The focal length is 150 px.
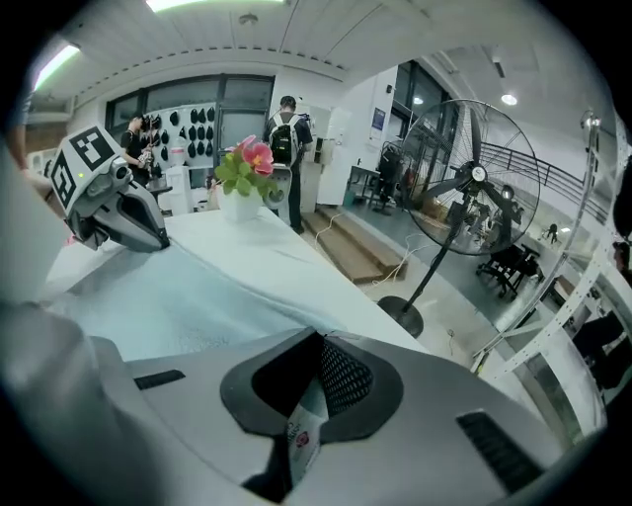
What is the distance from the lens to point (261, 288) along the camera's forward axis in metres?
0.147

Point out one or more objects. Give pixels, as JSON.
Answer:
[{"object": "small white tag", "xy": [300, 436]}]

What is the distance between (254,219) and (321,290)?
0.216 metres

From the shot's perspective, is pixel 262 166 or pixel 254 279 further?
pixel 262 166

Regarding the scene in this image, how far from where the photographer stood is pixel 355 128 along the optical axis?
7.612 ft

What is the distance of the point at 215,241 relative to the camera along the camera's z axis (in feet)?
0.668

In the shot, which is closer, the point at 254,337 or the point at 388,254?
the point at 254,337

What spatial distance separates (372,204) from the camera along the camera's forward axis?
320.8 centimetres

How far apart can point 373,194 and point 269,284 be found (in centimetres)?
352.1

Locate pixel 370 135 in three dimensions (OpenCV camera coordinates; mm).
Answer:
(1106, -2480, 2482)

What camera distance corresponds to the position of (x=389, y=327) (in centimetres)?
12.8

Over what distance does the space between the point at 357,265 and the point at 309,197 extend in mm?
1552

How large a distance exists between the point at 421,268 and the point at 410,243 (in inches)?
19.04

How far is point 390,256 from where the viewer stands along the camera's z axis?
146.5 cm

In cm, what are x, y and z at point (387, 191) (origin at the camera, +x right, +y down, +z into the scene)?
(173.7, -160.4, 330.6)

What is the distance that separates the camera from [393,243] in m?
1.623

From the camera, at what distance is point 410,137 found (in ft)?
9.740

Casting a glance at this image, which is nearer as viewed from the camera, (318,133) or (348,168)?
(318,133)
